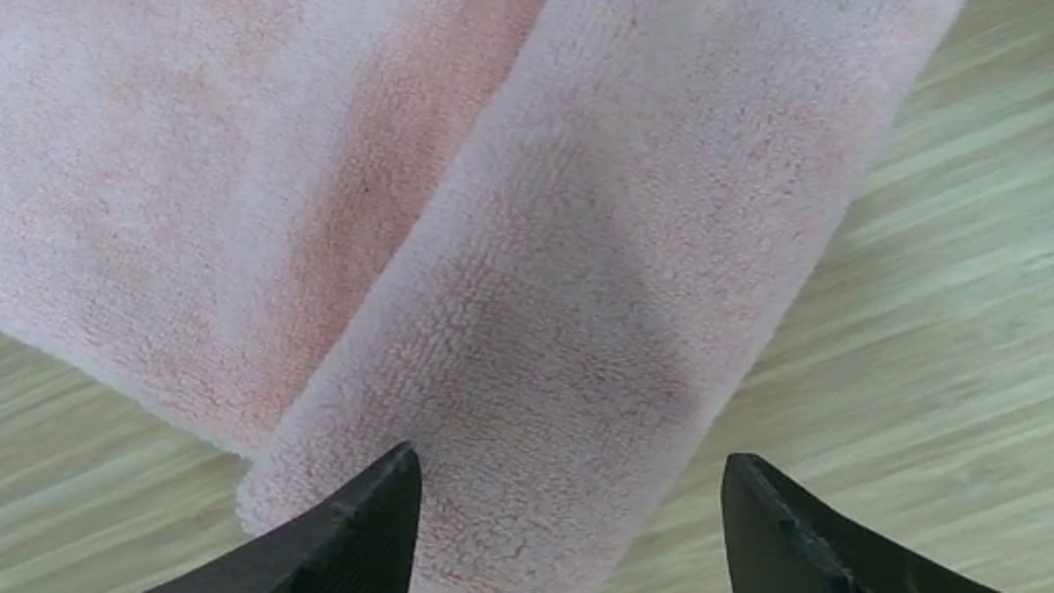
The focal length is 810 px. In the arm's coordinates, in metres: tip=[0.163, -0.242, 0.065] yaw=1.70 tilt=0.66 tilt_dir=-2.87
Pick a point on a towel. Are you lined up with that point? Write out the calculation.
Towel: at (474, 169)
Where the gripper would land, going straight down: (594, 426)
Error right in the image ≈ -0.025 m
Error up in the image ≈ 0.056 m
Image right, in the arm's axes = (cos(yaw), sin(yaw)) = (cos(1.70), sin(1.70)) = (-0.129, 0.992)
Image up, in the arm's axes = (-sin(yaw), cos(yaw)) = (-0.992, -0.129)
Move = error right · image right + error up · image up = -0.025 · (-0.129, 0.992) + 0.056 · (-0.992, -0.129) = (-0.052, -0.032) m
New position = tip + move = (0.163, -0.242) + (-0.052, -0.032) = (0.111, -0.274) m
Length of the move = √((-0.052)² + (-0.032)²) = 0.061 m
Lined up (within 0.02 m)? 0.061 ≥ 0.02, so no
